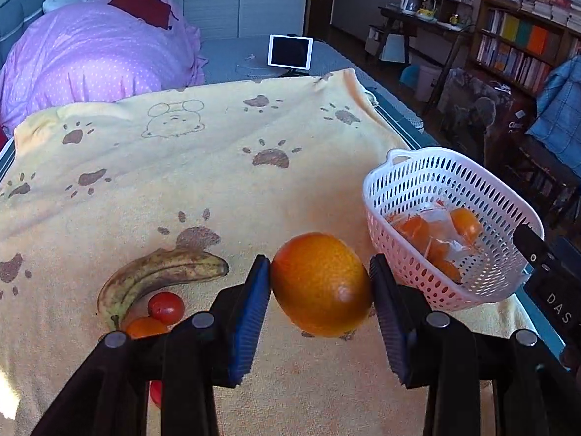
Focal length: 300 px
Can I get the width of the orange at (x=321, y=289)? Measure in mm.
~35 millimeters
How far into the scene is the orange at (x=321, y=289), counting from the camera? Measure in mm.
~102 millimeters
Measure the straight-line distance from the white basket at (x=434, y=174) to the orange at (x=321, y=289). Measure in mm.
~273 millimeters
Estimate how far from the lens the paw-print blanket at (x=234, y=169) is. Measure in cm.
~35.1 centimeters
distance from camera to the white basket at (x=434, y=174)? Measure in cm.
~33.6 centimeters
